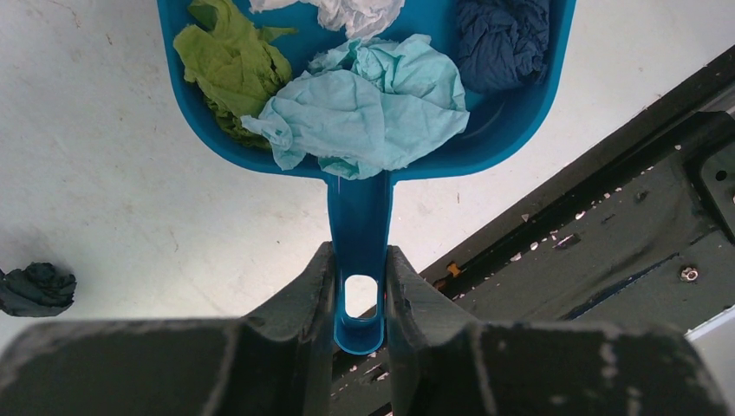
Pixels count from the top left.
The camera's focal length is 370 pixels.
* **depth order the spot at pixel x=619, y=74 vs the spot at pixel x=428, y=173 - farther:** spot at pixel x=619, y=74
* **the dustpan at x=499, y=122 depth from viewpoint (inches):** 5
* **direct distance the dustpan at x=499, y=122–the spot at pixel x=158, y=249 (inches):** 9
